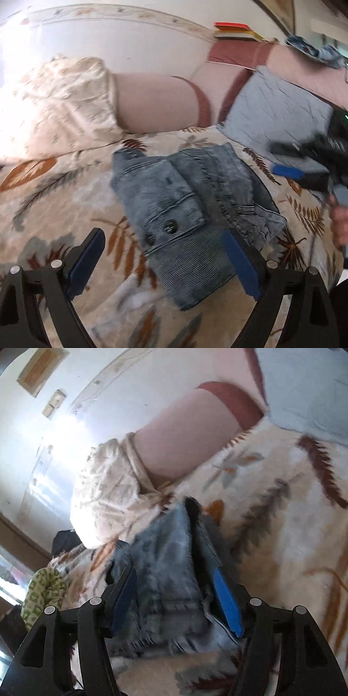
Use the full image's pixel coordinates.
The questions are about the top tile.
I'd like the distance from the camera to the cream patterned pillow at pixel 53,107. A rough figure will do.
Estimated at 28 cm.
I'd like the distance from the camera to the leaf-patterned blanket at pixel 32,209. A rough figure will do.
Estimated at 18 cm.
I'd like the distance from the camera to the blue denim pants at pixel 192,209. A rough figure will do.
Estimated at 16 cm.
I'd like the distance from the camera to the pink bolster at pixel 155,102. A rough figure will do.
Estimated at 53 cm.
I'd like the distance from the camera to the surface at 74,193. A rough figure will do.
Estimated at 24 cm.
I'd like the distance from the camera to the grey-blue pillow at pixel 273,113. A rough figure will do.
Estimated at 51 cm.
